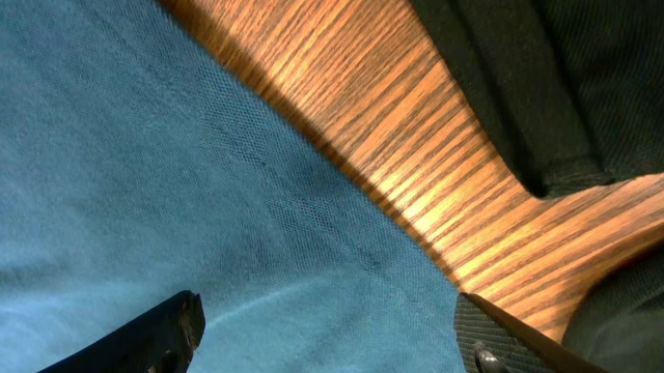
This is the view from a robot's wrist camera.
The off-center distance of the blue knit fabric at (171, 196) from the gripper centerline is 6.2 cm left.
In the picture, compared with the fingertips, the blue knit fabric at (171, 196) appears higher.
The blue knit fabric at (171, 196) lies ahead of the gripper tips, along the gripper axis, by 4.5 cm.
